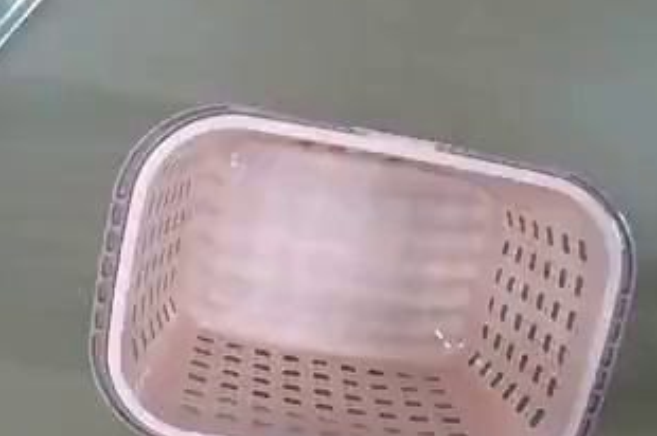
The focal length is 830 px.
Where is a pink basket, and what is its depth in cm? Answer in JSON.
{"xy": [329, 297], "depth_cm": 64.0}
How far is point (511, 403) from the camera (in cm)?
55.2
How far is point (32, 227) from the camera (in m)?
0.621
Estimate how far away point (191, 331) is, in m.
0.618
